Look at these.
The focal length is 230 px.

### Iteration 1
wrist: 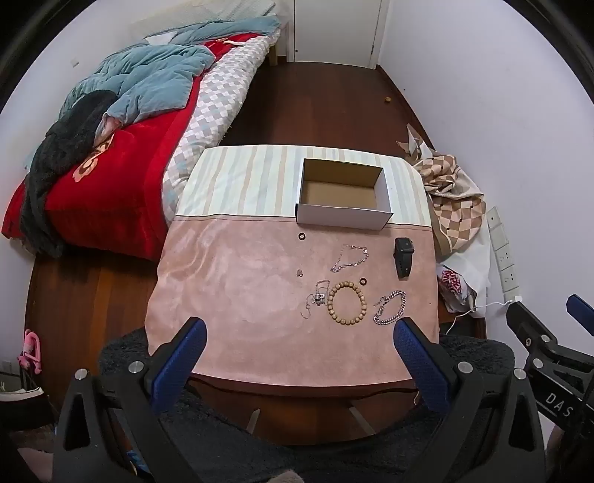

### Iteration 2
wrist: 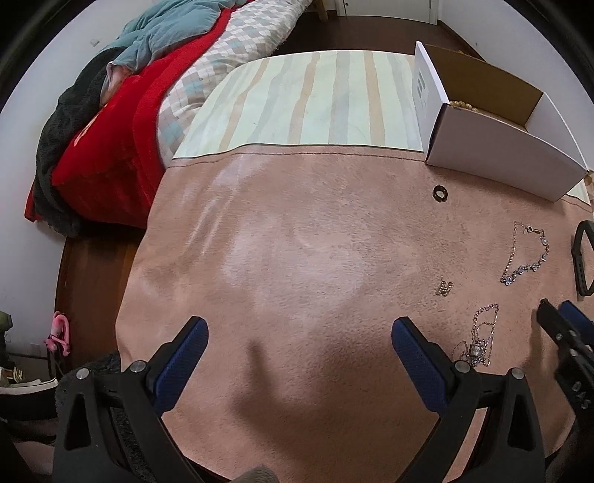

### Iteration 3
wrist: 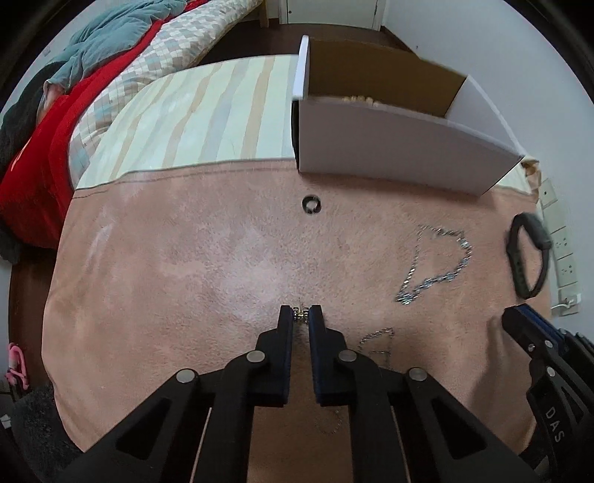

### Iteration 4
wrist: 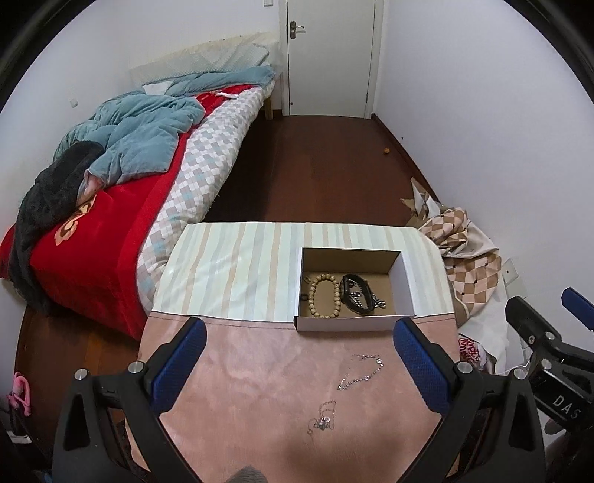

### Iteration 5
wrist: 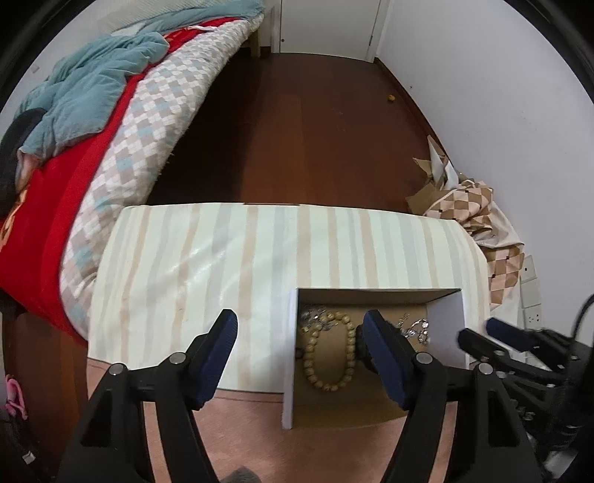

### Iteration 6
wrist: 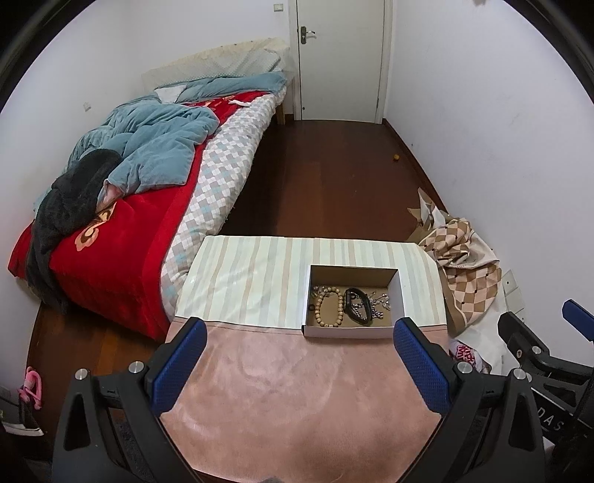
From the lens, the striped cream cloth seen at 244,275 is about 48.9cm away.
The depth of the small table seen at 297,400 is 33.3cm.
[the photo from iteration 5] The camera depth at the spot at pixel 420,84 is 98.4cm.
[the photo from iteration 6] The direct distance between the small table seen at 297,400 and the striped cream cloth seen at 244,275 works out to 28.3cm.
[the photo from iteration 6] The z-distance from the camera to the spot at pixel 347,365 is 36.9cm.
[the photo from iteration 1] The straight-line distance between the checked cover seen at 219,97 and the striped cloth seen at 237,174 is 41.6cm.
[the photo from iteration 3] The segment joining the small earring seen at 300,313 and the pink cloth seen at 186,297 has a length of 7.7cm.
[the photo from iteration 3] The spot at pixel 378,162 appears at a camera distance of 14.7cm.
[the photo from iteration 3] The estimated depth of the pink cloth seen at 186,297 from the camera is 13.9cm.
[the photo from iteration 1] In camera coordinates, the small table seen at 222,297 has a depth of 39.2cm.
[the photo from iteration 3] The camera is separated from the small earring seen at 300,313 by 13.5cm.
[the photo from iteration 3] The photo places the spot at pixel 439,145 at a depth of 11.8cm.
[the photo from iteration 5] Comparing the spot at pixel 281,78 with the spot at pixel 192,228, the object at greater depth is the spot at pixel 281,78.
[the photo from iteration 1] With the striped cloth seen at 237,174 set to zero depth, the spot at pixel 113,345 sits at -18.6cm.
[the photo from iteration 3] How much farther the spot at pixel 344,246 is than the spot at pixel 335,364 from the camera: 7.9cm.
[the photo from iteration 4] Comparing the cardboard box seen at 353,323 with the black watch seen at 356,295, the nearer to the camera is the cardboard box.
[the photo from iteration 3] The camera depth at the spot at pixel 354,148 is 13.6cm.
